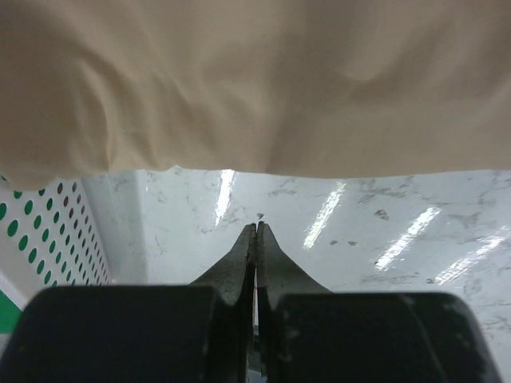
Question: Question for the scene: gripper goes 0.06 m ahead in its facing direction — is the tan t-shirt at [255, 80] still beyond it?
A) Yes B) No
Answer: B

